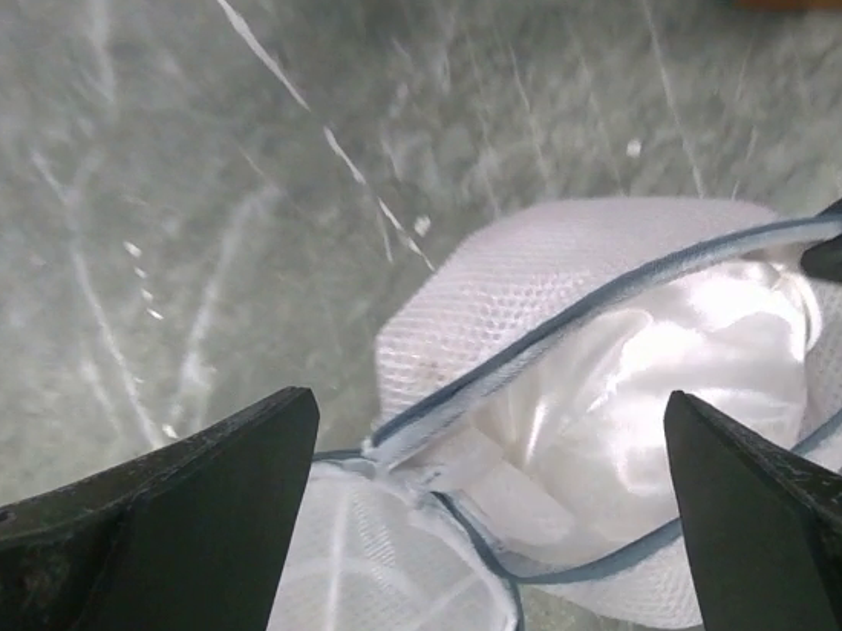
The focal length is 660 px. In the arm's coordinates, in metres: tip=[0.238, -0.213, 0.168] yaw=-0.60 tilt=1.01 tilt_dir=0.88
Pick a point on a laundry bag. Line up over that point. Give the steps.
Laundry bag: pixel (461, 486)
Spot straight below the gripper: (472, 403)
Error right in the picture ≈ -0.001 m
Error up in the picture ≈ -0.029 m
Picture right, in the arm's axes = (cos(yaw), sin(yaw)) = (cos(-0.60), sin(-0.60)) = (0.825, -0.565)
Picture up, in the arm's axes = (-sin(yaw), cos(yaw)) = (0.565, 0.825)
Move = error right × picture right + error up × picture up = -0.001 × (0.825, -0.565) + (-0.029) × (0.565, 0.825) = (-0.017, -0.023) m
New position = tip + move = (0.238, -0.213) + (-0.017, -0.023) = (0.221, -0.236) m
Distance to move = √((-0.017)² + (-0.023)²) = 0.029 m
Lined up before the move (within 0.02 m)? 0.029 ≥ 0.02, so no
